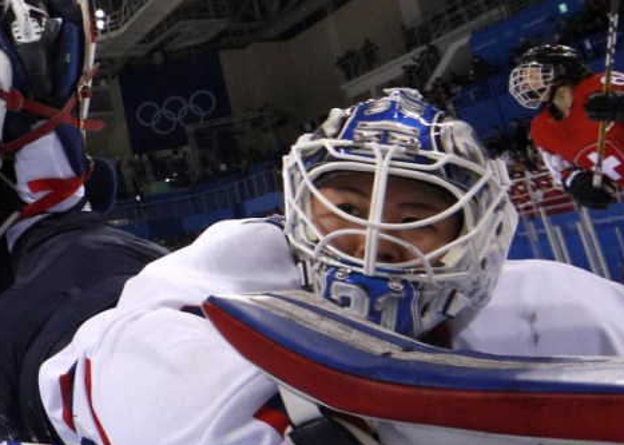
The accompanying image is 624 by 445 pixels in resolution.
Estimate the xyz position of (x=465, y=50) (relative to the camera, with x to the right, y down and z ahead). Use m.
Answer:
(2.78, -3.19, 17.35)

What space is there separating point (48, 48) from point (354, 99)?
728 inches

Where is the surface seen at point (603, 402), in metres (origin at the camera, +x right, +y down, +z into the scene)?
(0.23, 0.15, 0.75)

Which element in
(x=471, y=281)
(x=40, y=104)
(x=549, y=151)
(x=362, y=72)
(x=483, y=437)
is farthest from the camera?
(x=362, y=72)

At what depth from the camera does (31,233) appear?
2055 millimetres

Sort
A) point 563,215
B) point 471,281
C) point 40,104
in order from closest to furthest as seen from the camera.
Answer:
point 471,281
point 40,104
point 563,215

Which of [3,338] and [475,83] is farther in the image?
[475,83]

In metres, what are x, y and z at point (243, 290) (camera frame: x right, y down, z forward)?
(-0.09, 0.09, 1.12)

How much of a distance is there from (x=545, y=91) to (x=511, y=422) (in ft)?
9.64

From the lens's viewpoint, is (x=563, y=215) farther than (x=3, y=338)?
Yes

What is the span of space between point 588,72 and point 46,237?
2304mm

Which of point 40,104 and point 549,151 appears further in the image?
point 549,151

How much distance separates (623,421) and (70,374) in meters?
0.69

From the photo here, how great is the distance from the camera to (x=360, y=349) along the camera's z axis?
0.83m

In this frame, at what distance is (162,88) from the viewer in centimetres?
2358

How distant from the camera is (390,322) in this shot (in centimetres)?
106

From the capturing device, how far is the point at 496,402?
773 millimetres

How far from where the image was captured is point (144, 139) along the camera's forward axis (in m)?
23.2

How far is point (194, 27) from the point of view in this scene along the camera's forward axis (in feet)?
75.2

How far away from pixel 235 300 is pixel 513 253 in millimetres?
6152

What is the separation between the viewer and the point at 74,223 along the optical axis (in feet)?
6.68

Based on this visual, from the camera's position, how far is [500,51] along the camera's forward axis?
16.3 meters

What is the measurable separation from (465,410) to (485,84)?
15177mm
